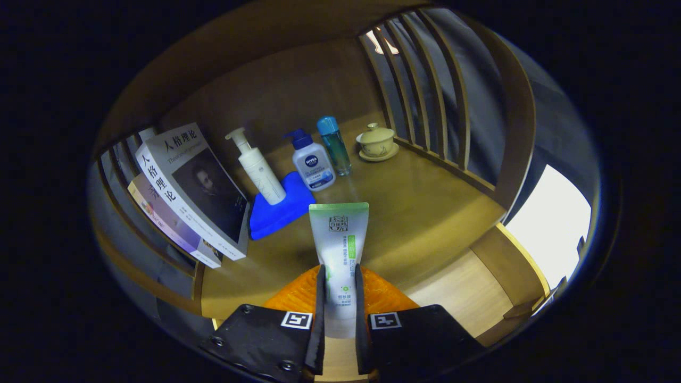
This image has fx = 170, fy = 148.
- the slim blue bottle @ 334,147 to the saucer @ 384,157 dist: 4 inches
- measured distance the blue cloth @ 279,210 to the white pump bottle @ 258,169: 4 inches
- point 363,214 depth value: 6 inches
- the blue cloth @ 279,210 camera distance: 11 inches
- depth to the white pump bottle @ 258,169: 11 inches
